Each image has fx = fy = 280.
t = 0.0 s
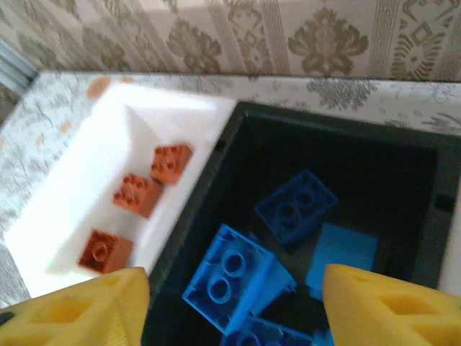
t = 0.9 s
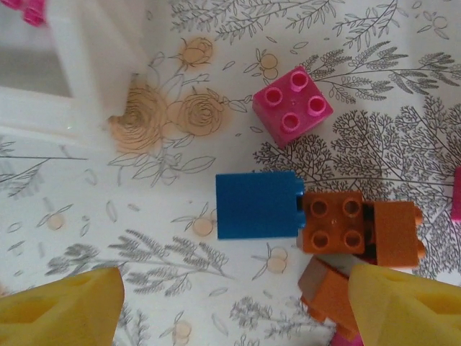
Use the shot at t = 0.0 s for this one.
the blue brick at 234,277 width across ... 3.8 cm
